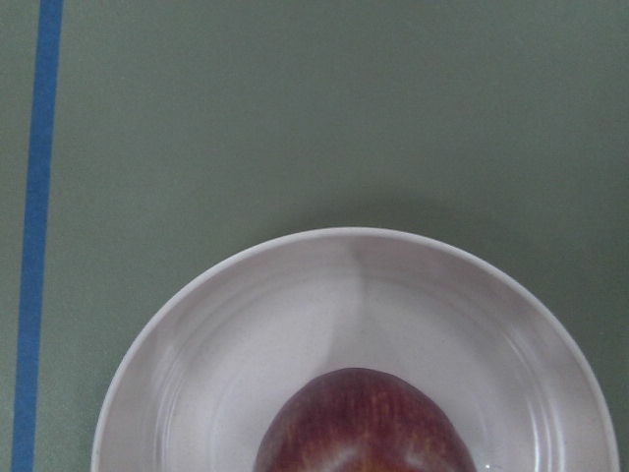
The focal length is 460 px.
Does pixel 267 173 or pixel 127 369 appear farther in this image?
pixel 267 173

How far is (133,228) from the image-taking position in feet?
0.658

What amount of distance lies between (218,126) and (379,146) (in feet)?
0.230

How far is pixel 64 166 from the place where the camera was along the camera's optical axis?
0.200 m

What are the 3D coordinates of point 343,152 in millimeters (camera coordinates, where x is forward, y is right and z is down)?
(197, 12, -37)

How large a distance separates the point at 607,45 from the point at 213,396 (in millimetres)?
223

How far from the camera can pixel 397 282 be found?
187 millimetres

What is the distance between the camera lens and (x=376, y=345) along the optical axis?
0.632ft

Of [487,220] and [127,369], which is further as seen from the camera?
[487,220]

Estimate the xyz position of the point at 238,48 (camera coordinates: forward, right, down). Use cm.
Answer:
(19.5, -3.3, -8.1)

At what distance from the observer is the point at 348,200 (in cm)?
19.8

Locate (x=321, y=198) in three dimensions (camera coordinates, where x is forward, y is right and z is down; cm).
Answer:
(19.8, 0.3, -1.7)

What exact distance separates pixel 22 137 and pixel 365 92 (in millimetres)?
151

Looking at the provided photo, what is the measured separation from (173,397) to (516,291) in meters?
0.142

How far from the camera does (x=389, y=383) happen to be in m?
0.169

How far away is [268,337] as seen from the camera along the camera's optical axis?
0.631ft

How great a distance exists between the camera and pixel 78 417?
20.5 cm

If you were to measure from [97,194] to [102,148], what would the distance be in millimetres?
20

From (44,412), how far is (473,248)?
0.205m

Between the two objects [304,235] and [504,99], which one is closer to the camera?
[304,235]

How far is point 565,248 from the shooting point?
19.6 centimetres
